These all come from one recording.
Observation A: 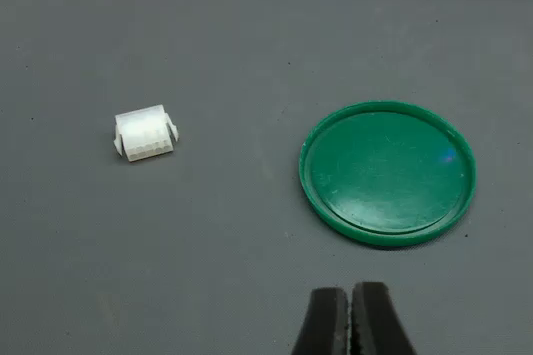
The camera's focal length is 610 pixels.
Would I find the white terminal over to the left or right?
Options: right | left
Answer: left
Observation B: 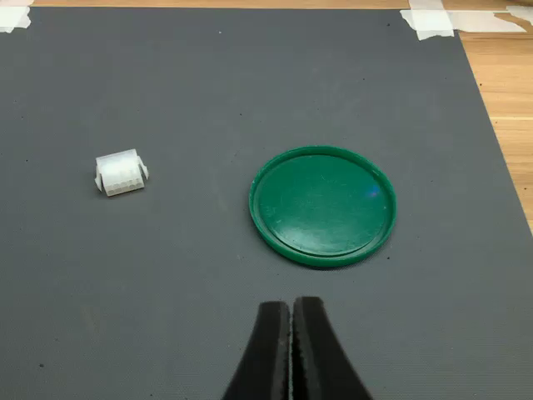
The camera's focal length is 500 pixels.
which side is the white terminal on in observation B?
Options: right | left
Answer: left
